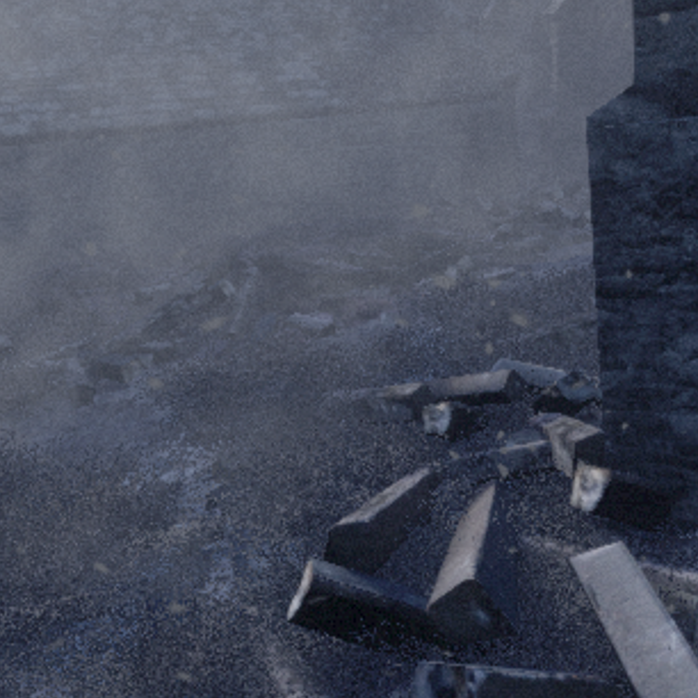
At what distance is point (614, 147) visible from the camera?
319cm

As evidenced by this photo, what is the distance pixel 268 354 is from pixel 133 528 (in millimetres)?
2737

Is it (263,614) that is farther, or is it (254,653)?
(263,614)

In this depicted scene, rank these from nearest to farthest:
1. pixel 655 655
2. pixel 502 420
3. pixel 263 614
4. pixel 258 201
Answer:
pixel 655 655 → pixel 263 614 → pixel 502 420 → pixel 258 201

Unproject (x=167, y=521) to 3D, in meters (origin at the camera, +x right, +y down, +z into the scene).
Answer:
(-1.07, 1.00, 4.46)

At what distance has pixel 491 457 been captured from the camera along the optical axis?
14.5ft

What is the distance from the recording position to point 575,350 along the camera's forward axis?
21.4 feet

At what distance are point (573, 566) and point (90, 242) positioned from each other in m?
14.0

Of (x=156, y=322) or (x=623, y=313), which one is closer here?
(x=623, y=313)

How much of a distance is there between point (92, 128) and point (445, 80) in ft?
26.6

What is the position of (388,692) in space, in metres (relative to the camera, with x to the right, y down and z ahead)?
(0.15, 1.22, 2.74)

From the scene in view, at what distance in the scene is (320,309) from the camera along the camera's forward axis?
9.38m

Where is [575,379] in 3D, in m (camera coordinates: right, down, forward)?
(1.39, 0.17, 4.47)

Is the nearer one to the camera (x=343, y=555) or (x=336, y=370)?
(x=343, y=555)

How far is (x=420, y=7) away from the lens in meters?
18.7

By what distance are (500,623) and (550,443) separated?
1852 millimetres

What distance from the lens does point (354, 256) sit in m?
10.5

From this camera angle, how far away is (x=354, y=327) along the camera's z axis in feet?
28.3

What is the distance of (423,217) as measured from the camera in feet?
48.4

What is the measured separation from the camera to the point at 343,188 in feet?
54.9

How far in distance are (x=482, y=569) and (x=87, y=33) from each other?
1668 centimetres

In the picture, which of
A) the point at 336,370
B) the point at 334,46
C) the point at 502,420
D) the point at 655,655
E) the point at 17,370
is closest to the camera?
the point at 655,655

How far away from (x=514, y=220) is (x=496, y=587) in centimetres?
1123
